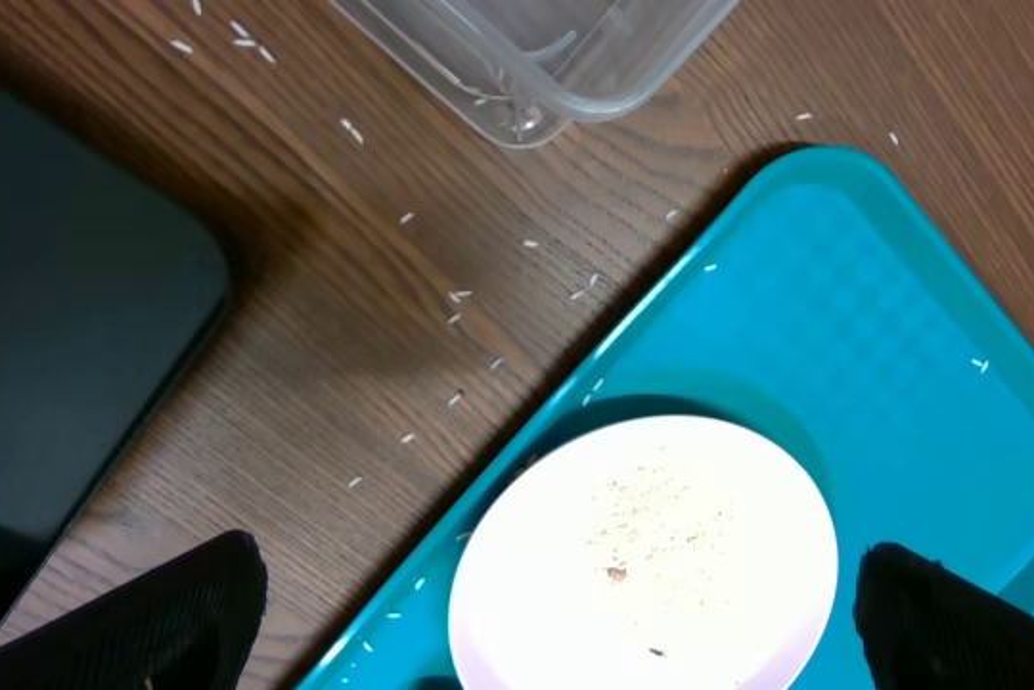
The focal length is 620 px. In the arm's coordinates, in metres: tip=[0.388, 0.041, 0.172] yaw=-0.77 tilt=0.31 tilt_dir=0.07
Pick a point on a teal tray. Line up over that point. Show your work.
Teal tray: at (906, 328)
Spot straight below the gripper: (472, 334)
Gap right in the picture ~ 0.209 m
Gap up in the picture ~ -0.003 m
Picture right, in the arm's axes = (cos(yaw), sin(yaw)) = (cos(-0.77), sin(-0.77)) = (0.718, -0.696)
Picture up, in the arm's axes = (-sin(yaw), cos(yaw)) = (0.696, 0.718)
Move = gap right * picture right + gap up * picture up = 0.209 * (0.718, -0.696) + (-0.003) * (0.696, 0.718) = (0.148, -0.148) m
Goal = tip + move = (0.388, 0.041) + (0.148, -0.148) = (0.536, -0.107) m
Length of the move = sqrt(0.148**2 + (-0.148)**2) = 0.209 m
Lined up to begin with (within 0.02 m)? 0.209 >= 0.02, so no
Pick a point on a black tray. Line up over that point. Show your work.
Black tray: at (64, 345)
Spot straight below the gripper: (472, 334)
Gap right in the picture ~ -0.153 m
Gap up in the picture ~ 0.002 m
Picture right, in the arm's axes = (cos(yaw), sin(yaw)) = (cos(-0.77), sin(-0.77)) = (0.718, -0.696)
Picture up, in the arm's axes = (-sin(yaw), cos(yaw)) = (0.696, 0.718)
Move = gap right * picture right + gap up * picture up = -0.153 * (0.718, -0.696) + 0.002 * (0.696, 0.718) = (-0.108, 0.108) m
Goal = tip + move = (0.388, 0.041) + (-0.108, 0.108) = (0.280, 0.149) m
Length of the move = sqrt((-0.108)**2 + 0.108**2) = 0.153 m
Lined up to begin with (within 0.02 m)? 0.153 >= 0.02, so no
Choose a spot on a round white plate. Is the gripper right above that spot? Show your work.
Round white plate: at (648, 556)
Spot straight below the gripper: (472, 334)
Gap right in the picture ~ 0.080 m
Gap up in the picture ~ -0.109 m
Picture right, in the arm's axes = (cos(yaw), sin(yaw)) = (cos(-0.77), sin(-0.77)) = (0.718, -0.696)
Picture up, in the arm's axes = (-sin(yaw), cos(yaw)) = (0.696, 0.718)
Move = gap right * picture right + gap up * picture up = 0.080 * (0.718, -0.696) + (-0.109) * (0.696, 0.718) = (-0.018, -0.134) m
Goal = tip + move = (0.388, 0.041) + (-0.018, -0.134) = (0.370, -0.093) m
Length of the move = sqrt((-0.018)**2 + (-0.134)**2) = 0.135 m
Lined up (within 0.02 m)? 0.135 >= 0.02, so no
